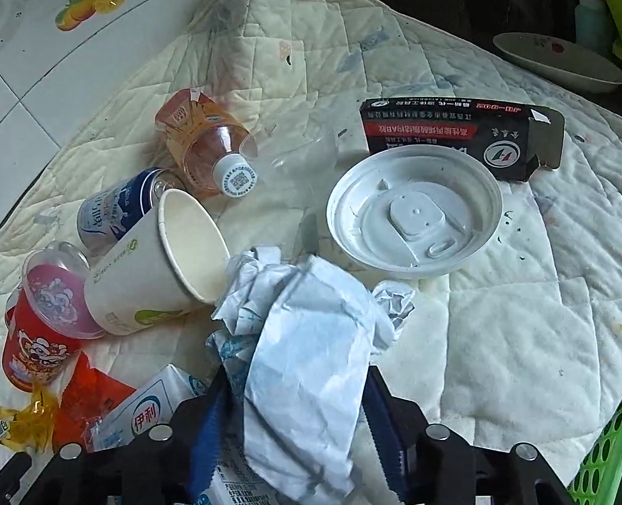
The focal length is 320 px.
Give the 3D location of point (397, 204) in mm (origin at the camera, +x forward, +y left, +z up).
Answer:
(178, -50, 28)

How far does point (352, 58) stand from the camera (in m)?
0.326

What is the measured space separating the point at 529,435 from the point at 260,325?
115 mm

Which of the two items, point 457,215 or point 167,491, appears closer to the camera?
point 167,491

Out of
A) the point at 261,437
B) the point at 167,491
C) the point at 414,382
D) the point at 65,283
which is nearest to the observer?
the point at 167,491

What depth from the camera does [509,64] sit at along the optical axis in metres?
0.248

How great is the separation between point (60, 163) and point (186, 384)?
371mm

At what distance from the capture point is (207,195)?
26.2cm

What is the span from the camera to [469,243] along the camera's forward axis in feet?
0.487

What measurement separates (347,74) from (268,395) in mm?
350

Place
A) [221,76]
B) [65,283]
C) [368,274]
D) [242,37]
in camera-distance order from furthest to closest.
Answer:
[221,76] → [242,37] → [65,283] → [368,274]

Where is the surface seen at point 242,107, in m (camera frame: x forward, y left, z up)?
(0.333, 0.076, 0.169)

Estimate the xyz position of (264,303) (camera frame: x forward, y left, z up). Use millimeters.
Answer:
(102, 15, -17)

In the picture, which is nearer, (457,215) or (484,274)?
(484,274)

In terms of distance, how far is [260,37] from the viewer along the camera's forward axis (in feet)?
0.960

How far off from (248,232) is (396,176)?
107mm

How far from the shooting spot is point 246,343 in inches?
3.85

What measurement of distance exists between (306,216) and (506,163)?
13.6cm

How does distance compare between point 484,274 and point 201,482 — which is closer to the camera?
point 201,482

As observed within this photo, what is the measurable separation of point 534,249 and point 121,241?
0.230m

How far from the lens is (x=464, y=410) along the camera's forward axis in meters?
0.105

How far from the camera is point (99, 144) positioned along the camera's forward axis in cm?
32.8

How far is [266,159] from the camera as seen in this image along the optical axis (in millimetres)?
276
